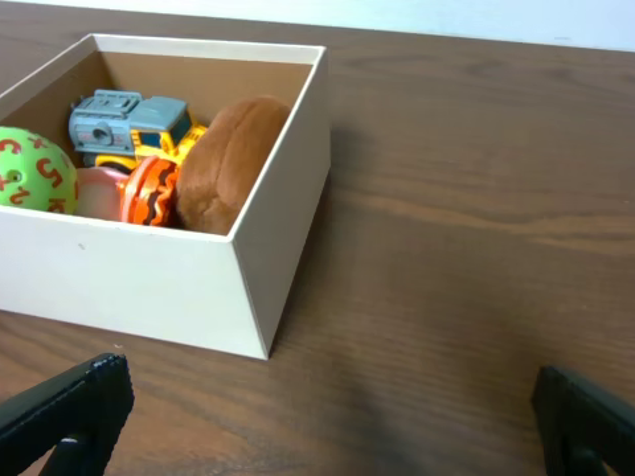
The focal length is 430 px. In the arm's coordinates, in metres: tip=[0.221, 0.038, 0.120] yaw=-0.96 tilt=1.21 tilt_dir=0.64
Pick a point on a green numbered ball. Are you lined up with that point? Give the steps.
Green numbered ball: at (1, 165)
Where the gripper would land if it went straight down: below the image
Offset right in the image ≈ -0.168 m
Offset up in the image ≈ 0.133 m
Image right, in the arm's axes = (cos(yaw), sin(yaw)) = (cos(-0.96), sin(-0.96)) = (0.574, -0.819)
Image up, in the arm's axes = (-sin(yaw), cos(yaw)) = (0.819, 0.574)
Move = offset right * image right + offset up * image up = -0.168 * (0.574, -0.819) + 0.133 * (0.819, 0.574) = (0.012, 0.214) m
Goal = tip + move = (0.221, 0.038) + (0.012, 0.214) = (0.233, 0.252) m
Length of the move = sqrt(0.012^2 + 0.214^2) = 0.214 m
Lined up (within 0.02 m)? 0.214 >= 0.02, so no
